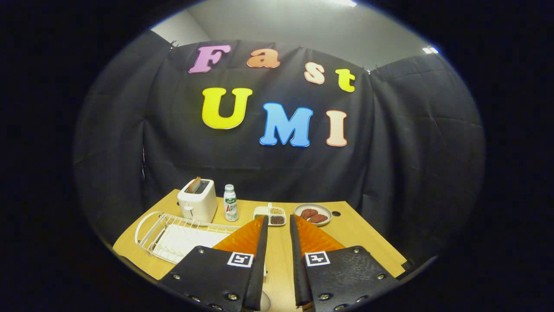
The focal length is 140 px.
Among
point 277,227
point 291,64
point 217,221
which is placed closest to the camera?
point 217,221

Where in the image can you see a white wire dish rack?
[172, 234]

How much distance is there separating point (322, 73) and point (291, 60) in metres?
0.261

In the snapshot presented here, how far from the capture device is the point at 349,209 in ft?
2.445

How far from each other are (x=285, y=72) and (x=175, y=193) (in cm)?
112.9

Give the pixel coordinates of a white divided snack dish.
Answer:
(270, 214)

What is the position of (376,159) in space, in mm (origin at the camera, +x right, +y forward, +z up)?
(755, 921, 23)

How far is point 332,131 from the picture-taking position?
927mm

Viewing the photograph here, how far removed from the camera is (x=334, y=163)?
970mm

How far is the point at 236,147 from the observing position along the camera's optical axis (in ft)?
2.739

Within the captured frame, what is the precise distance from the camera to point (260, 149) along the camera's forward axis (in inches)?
34.17

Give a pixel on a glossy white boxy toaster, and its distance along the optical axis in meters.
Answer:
[198, 200], 0.417 meters

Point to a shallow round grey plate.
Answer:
(312,213)

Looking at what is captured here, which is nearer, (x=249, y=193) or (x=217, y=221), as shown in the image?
(x=217, y=221)

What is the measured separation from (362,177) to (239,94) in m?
1.136

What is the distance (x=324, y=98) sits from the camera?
0.875 meters

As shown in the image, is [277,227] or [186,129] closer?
[277,227]

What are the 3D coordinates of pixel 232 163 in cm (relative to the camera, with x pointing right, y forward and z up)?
(-29.4, 84.9, -1.3)

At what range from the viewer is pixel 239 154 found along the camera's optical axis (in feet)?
2.780

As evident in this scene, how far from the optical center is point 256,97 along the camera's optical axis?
2.607 ft

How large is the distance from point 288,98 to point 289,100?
22mm

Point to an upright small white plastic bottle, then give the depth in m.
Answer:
[231,202], 0.501 m
